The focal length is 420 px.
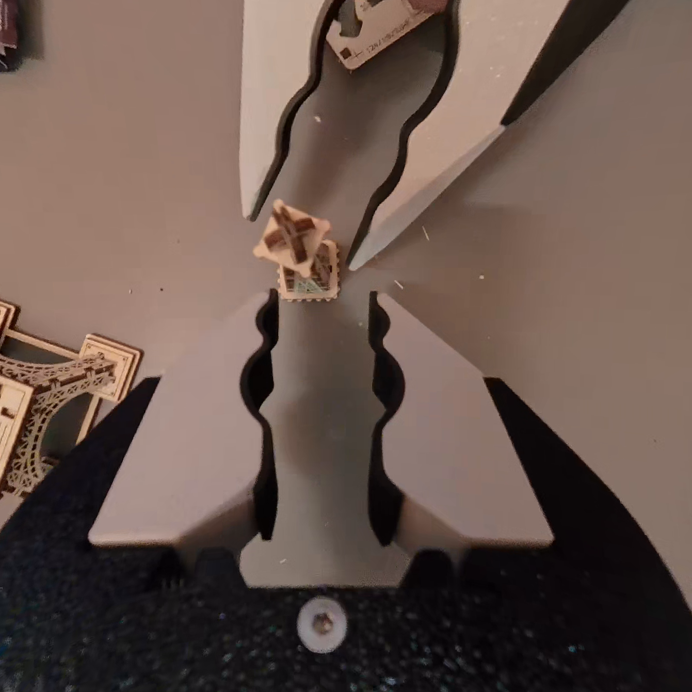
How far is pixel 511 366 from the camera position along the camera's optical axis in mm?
199

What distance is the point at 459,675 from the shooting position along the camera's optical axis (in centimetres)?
4.7

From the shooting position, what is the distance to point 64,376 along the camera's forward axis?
16.2 cm

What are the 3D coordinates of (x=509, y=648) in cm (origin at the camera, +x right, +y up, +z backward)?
(1.9, -3.5, -5.0)

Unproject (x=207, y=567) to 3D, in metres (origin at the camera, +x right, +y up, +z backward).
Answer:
(-0.020, -0.031, -0.058)

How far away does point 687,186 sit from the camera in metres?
0.201

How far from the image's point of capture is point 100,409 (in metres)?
0.186

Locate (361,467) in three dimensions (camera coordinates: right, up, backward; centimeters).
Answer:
(0.6, -5.7, -19.6)

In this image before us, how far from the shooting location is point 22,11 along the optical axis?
6.92 inches

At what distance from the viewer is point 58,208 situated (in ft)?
0.594

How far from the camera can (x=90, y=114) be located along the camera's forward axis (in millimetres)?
180

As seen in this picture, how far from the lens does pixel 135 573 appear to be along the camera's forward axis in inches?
2.27

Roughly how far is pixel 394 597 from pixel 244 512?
0.092 ft
